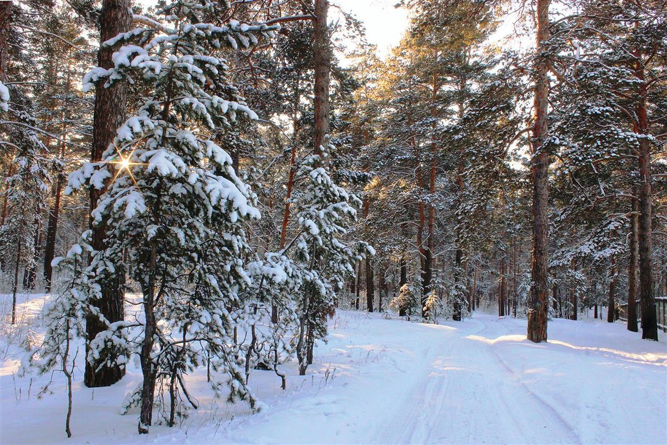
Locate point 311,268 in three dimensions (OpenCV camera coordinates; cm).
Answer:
(-43, 91, 654)

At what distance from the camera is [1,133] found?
11273 millimetres

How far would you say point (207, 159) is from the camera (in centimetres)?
503

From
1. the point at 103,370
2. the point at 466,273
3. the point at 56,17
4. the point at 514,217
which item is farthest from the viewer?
the point at 466,273

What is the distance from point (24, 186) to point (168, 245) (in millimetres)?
8933

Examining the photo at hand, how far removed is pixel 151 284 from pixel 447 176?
19.6m

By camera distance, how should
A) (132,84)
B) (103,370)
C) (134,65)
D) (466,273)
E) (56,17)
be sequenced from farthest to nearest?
(466,273)
(56,17)
(103,370)
(132,84)
(134,65)

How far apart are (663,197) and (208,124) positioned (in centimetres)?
2234

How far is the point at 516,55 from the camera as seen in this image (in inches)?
397

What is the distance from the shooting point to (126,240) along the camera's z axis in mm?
3875

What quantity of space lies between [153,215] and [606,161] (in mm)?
14269

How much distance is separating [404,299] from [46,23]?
17810 mm

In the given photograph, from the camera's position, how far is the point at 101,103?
223 inches

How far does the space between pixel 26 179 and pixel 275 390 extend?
9.28 m

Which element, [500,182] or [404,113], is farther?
[404,113]

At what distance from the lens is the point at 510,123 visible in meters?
10.8

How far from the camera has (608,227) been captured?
13.2m

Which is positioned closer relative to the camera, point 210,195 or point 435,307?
point 210,195

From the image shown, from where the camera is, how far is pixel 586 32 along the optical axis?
1036cm

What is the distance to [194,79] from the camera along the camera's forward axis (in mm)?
4023

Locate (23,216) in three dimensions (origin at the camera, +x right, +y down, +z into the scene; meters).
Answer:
(-11.51, -0.22, 12.38)

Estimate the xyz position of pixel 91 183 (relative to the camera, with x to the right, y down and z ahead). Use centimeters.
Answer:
(-253, -41, 349)

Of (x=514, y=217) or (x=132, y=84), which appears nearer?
(x=132, y=84)
